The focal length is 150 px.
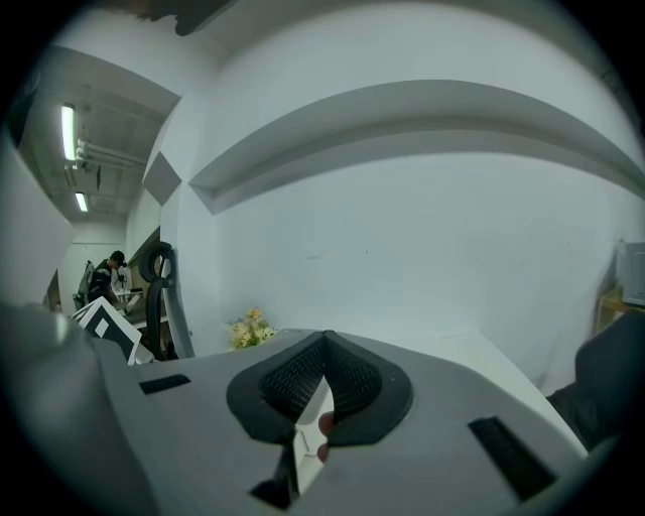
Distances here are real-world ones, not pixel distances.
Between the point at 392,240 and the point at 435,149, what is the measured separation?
1.081 feet

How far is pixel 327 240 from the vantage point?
48.7cm

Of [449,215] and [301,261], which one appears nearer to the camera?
[449,215]

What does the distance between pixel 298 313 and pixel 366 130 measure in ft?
2.261

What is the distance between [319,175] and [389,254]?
34.6 centimetres

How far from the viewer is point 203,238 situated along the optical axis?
650 mm

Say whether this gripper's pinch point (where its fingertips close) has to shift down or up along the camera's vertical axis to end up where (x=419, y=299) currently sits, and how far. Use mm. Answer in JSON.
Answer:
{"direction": "down", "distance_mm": 70}

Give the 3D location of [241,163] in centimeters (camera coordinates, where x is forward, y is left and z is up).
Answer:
(54.8, 35.4, 40.1)

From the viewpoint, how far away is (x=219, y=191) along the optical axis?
2.259 ft

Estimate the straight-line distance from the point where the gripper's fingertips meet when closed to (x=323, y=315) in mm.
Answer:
417

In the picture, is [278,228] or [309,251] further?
[278,228]

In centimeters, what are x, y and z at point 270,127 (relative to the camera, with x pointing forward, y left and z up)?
(39.1, 17.3, 42.1)

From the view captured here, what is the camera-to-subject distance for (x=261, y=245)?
0.583m

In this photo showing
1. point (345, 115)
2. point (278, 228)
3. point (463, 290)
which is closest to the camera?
point (463, 290)

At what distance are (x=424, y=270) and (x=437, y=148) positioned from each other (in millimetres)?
385

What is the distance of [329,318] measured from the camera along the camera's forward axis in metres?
0.490

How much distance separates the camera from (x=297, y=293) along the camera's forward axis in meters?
0.530

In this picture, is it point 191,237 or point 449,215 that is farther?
point 191,237

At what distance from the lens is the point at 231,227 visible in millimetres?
651

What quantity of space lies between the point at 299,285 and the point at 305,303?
6.7cm

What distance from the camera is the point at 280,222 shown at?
0.548 metres

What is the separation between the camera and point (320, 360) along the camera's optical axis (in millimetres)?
98

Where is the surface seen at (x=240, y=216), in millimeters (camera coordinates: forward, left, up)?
(626, 377, 186)

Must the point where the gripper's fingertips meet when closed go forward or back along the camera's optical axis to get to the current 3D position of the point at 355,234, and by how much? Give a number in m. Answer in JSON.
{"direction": "forward", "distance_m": 0.347}

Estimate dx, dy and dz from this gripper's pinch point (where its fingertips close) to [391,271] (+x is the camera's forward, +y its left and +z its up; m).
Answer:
(0.313, -0.203, 0.011)

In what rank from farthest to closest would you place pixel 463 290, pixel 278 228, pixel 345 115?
pixel 278 228, pixel 345 115, pixel 463 290

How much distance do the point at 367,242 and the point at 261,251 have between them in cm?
40.5
